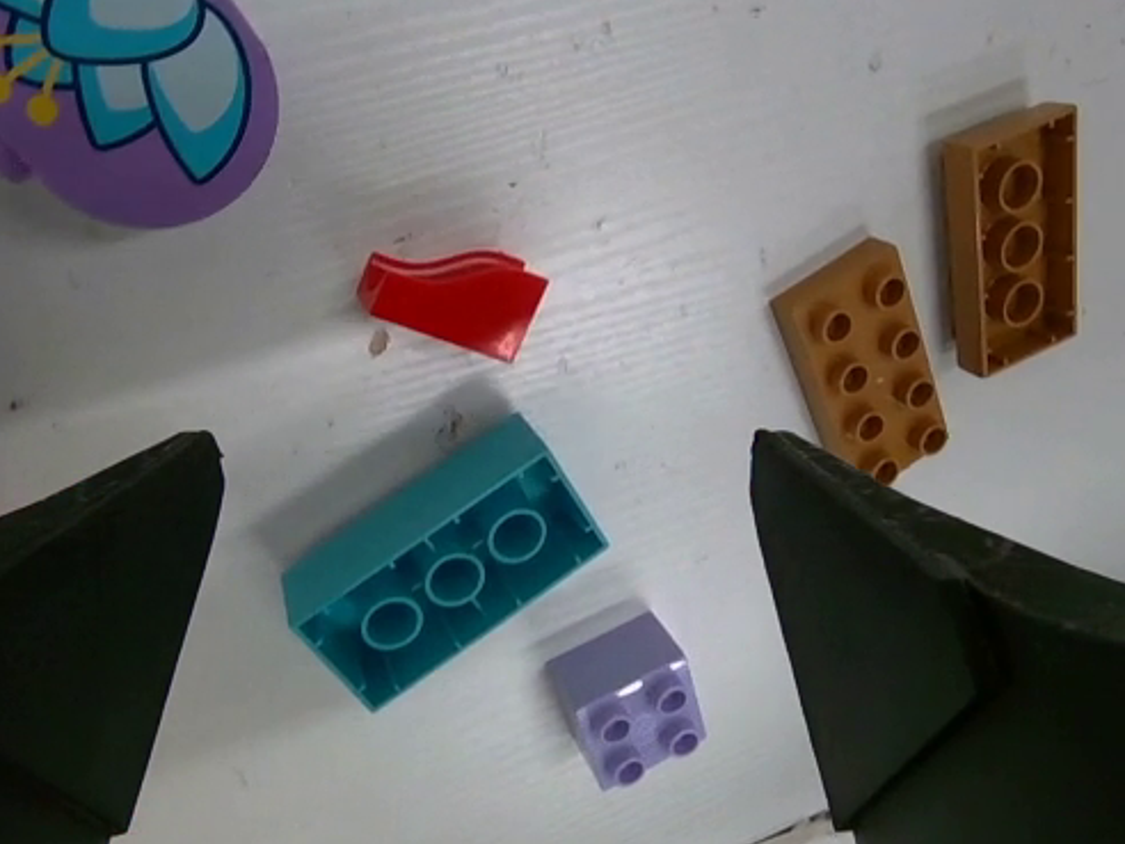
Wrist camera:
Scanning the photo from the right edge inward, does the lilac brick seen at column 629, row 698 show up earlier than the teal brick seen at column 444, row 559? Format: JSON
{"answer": "yes"}
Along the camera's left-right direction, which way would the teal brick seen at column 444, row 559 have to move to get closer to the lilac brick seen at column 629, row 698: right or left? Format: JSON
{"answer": "right"}
